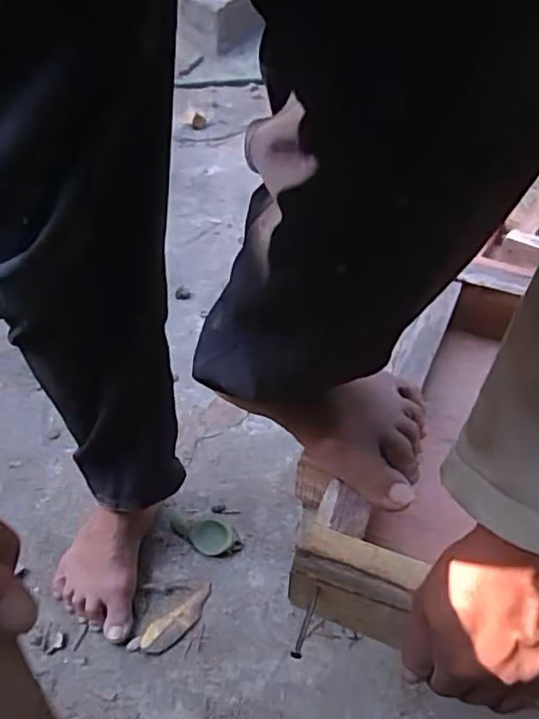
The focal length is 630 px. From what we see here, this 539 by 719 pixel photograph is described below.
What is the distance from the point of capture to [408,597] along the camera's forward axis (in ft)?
1.32

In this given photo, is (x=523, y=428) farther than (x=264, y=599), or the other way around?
(x=264, y=599)

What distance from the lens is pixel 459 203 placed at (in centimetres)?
34.6

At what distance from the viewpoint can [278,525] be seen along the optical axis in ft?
2.85

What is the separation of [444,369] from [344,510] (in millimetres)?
258

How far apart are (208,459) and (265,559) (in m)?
0.19

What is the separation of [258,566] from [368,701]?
220 mm

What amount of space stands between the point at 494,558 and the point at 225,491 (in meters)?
0.59

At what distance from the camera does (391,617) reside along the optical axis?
409 mm

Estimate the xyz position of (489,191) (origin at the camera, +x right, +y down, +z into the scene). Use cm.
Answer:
(10.8, -7.9, 33.7)

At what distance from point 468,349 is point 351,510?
0.28m

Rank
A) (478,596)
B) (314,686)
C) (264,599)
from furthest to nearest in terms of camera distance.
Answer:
1. (264,599)
2. (314,686)
3. (478,596)

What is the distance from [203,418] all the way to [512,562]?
2.321 feet

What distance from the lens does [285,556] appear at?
0.83 meters

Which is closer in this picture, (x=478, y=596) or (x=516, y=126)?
(x=516, y=126)

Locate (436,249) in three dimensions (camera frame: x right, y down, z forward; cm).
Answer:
(8.9, -5.5, 35.8)

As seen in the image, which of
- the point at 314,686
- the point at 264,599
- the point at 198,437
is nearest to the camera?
the point at 314,686

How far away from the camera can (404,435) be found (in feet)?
1.56

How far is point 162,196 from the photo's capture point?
0.57m

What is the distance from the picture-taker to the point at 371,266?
1.227 feet

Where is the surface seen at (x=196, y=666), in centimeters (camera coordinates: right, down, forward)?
(-8.8, 37.3, 70.9)

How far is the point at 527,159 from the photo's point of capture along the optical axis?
1.064 feet
